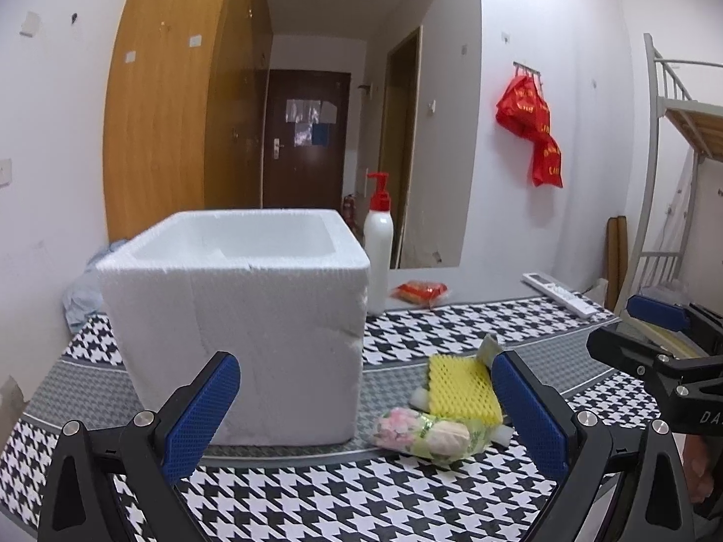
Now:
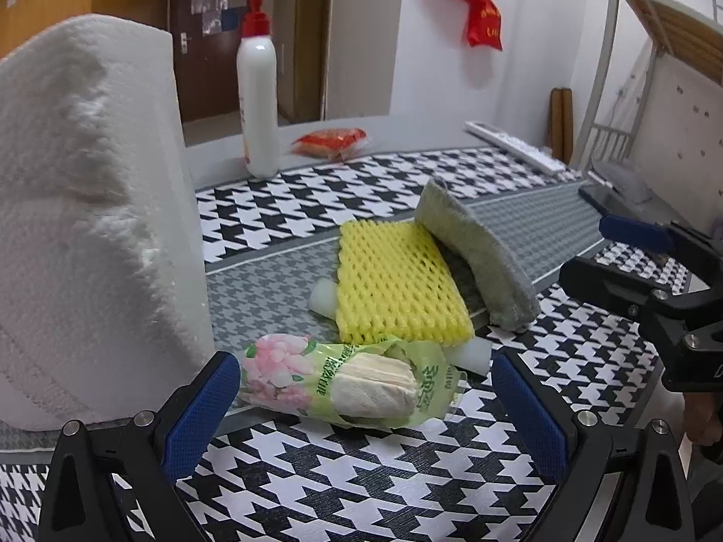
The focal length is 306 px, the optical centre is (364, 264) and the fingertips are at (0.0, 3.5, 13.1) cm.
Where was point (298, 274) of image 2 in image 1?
[402, 383]
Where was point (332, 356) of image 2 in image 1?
[429, 420]
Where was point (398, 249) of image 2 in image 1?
[465, 374]
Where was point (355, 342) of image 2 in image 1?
[440, 416]
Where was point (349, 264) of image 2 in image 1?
[436, 379]
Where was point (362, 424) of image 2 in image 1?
[436, 460]
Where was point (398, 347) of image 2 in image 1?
[461, 421]
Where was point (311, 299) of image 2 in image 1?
[410, 398]
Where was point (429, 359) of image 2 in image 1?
[476, 428]
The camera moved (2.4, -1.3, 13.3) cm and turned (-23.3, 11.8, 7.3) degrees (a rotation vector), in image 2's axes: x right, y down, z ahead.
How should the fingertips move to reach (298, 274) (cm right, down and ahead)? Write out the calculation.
Match in image 1: (402, 383)
Lens distortion: too large to triangulate
Depth ≈ 19.8 cm
Right of the camera = (x - centre x) · depth / focal length = (298 - 364) · 19.8 / 306 = -4.3 cm
Down from the camera = (y - centre y) · depth / focal length = (274 - 264) · 19.8 / 306 = 0.6 cm
From the fingertips = (right, down, depth) - fingertips = (-4.3, 0.6, 19.8) - (0.0, 3.5, 13.1) = (-4.3, -2.9, 6.7) cm
Between the fingers? no
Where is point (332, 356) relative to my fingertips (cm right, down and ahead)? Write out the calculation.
Match in image 1: (429, 420)
Lens distortion: too large to triangulate
Depth ≈ 11.3 cm
Right of the camera ≈ -1.3 cm
Down from the camera ≈ 3.5 cm
From the fingertips = (right, down, depth) - fingertips = (-1.3, 3.5, 11.3) - (0.0, 3.5, 13.1) = (-1.3, 0.0, -1.8) cm
Between the fingers? yes
